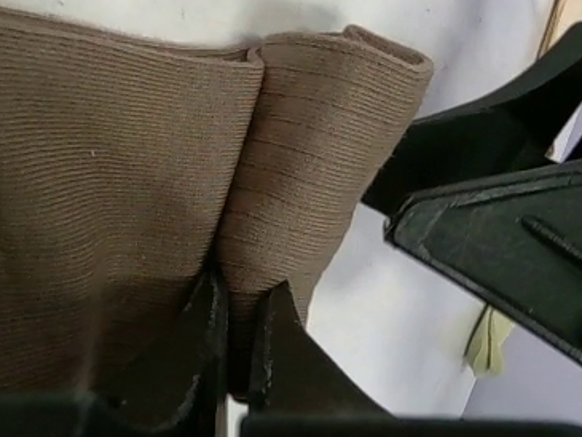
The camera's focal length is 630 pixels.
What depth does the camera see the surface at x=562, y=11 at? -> 42.7 cm
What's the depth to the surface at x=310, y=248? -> 14.6 cm
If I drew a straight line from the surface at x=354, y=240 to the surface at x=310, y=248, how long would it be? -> 11.6 cm
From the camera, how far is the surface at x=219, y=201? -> 14.7 cm
